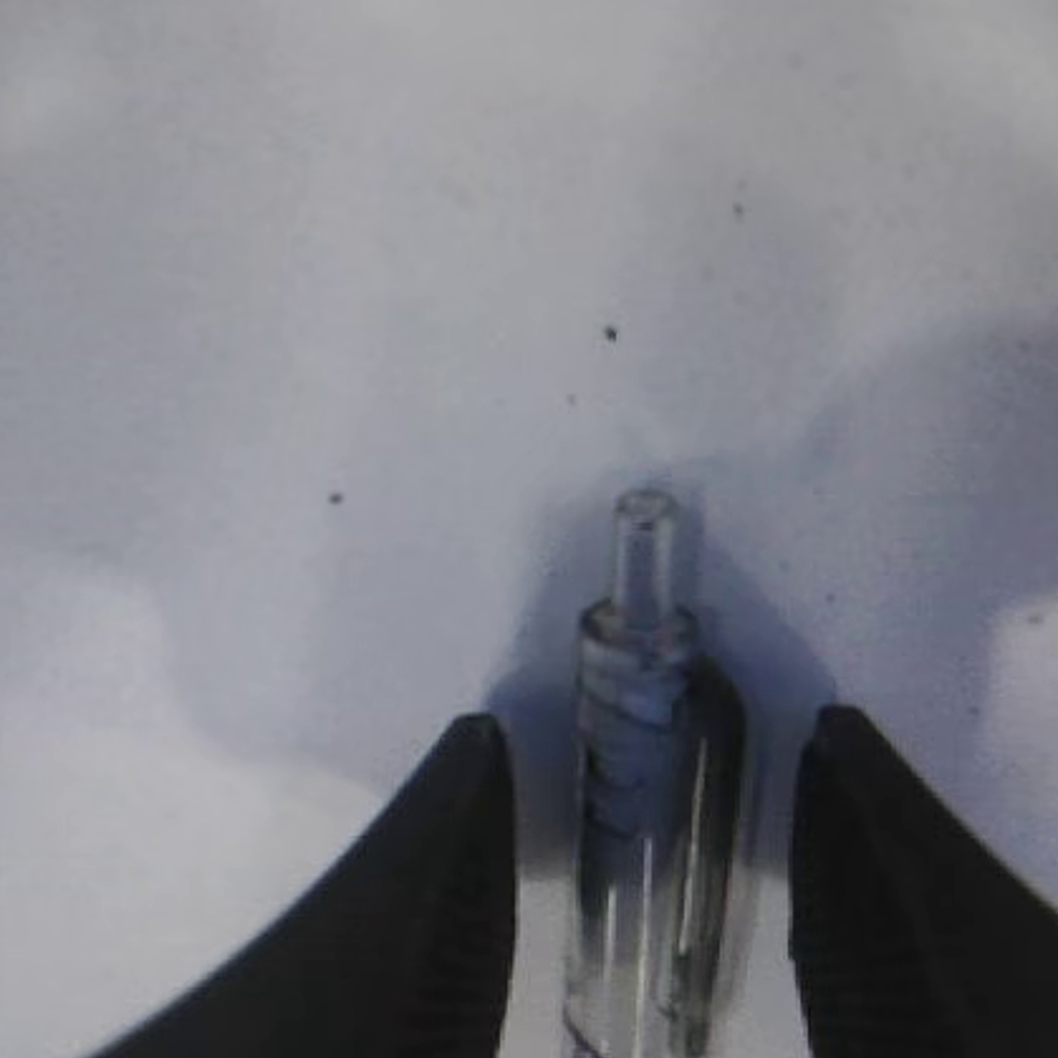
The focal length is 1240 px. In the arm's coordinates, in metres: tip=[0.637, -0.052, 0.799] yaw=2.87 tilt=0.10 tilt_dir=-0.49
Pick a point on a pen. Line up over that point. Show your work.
Pen: pixel (640, 804)
Going straight down, the gripper lands at: (644, 746)
Error right in the picture ≈ 0.000 m
Error up in the picture ≈ 0.000 m
Picture right, in the arm's axes = (cos(yaw), sin(yaw)) = (cos(2.87), sin(2.87)) = (-0.963, 0.268)
Picture up, in the arm's axes = (-sin(yaw), cos(yaw)) = (-0.268, -0.963)
Move = error right · picture right + error up · picture up = 0.000 · (-0.963, 0.268) + 0.000 · (-0.268, -0.963) = (0.000, 0.000) m
New position = tip + move = (0.637, -0.052) + (0.000, 0.000) = (0.637, -0.052) m
Length of the move = √(0.000² + 0.000²) = 0.000 m
Lined up to begin with (within 0.02 m)? 0.000 < 0.02, so yes
